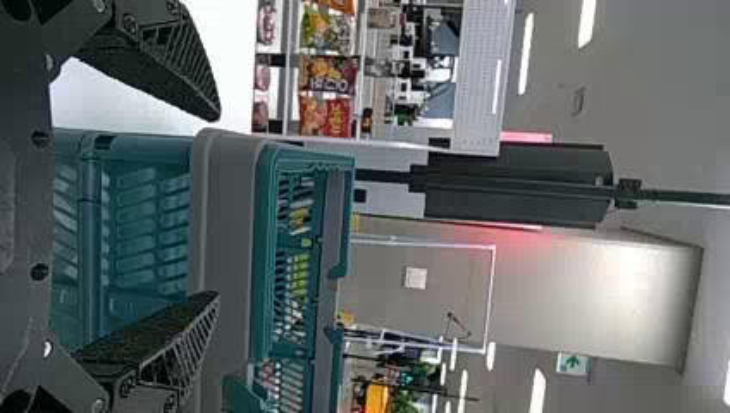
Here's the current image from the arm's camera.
quick check: the spot at pixel <484, 377> or the spot at pixel <649, 279> closer to cam? Answer: The spot at pixel <649, 279> is nearer the lens.
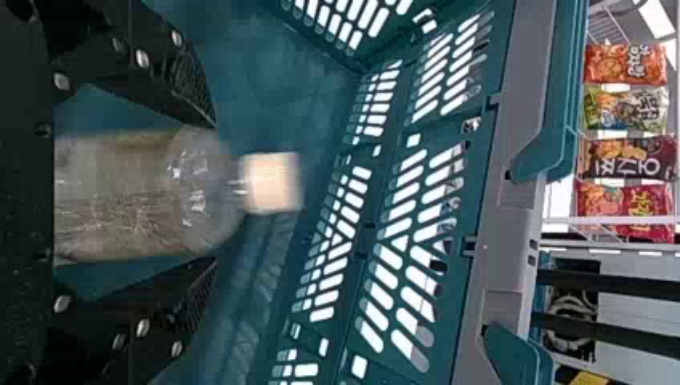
quick check: the spot at pixel <510, 249> or the spot at pixel <236, 133> closer to cam? Answer: The spot at pixel <510, 249> is nearer the lens.
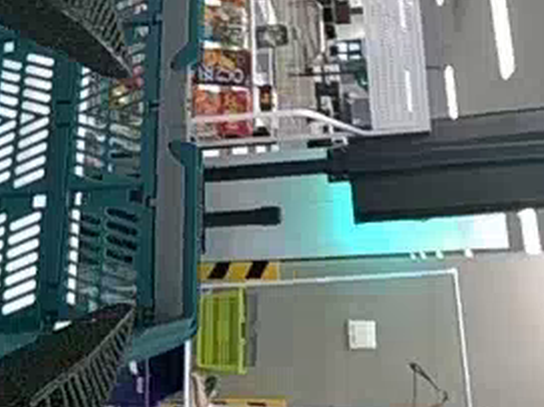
quick check: the spot at pixel <540, 295> or the spot at pixel <89, 153> closer to cam? Answer: The spot at pixel <89, 153> is nearer the lens.
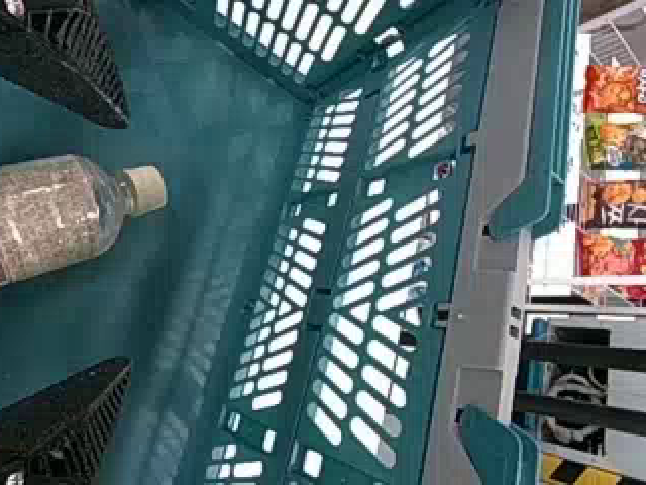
quick check: the spot at pixel <317, 180> or the spot at pixel <5, 384> closer to cam? Answer: The spot at pixel <5, 384> is nearer the lens.
